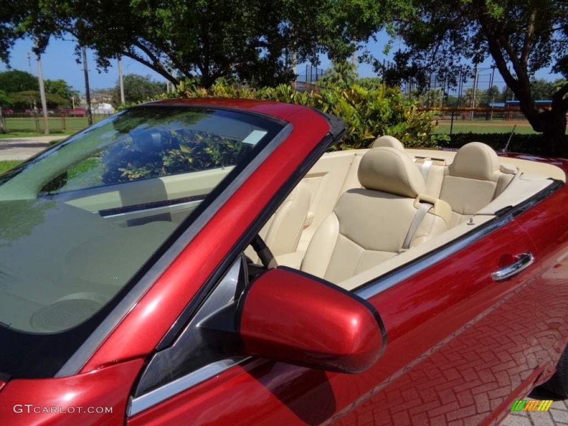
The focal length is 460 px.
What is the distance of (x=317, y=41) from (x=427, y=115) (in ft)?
27.9

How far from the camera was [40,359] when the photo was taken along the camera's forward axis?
3.14 ft

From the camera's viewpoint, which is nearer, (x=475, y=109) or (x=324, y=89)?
(x=324, y=89)

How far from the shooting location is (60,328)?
3.42 feet

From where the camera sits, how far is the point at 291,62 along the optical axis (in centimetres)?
1512

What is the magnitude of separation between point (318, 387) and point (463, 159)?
2137mm

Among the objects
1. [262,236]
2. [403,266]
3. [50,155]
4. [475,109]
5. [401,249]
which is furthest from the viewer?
[475,109]

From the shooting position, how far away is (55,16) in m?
13.1

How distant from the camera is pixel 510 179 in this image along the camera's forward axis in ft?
8.65

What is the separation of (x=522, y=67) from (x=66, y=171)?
12.6m

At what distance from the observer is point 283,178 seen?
1.23 m

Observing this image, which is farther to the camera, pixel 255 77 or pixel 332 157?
pixel 255 77

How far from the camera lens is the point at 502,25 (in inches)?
396

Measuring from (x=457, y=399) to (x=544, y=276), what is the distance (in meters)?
0.77

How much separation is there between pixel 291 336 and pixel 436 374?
80 centimetres

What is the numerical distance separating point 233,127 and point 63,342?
0.82 metres

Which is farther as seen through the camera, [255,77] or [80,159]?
[255,77]

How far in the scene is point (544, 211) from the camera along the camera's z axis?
2.12m

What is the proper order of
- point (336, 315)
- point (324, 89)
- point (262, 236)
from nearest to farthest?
point (336, 315) < point (262, 236) < point (324, 89)

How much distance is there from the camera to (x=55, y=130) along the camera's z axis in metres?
33.2

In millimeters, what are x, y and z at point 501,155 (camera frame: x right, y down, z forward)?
(1535, -405, 3250)

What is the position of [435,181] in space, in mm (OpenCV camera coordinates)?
(1026, -213, 3129)

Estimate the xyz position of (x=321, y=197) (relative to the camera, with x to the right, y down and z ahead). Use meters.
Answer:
(0.31, -0.13, 3.76)
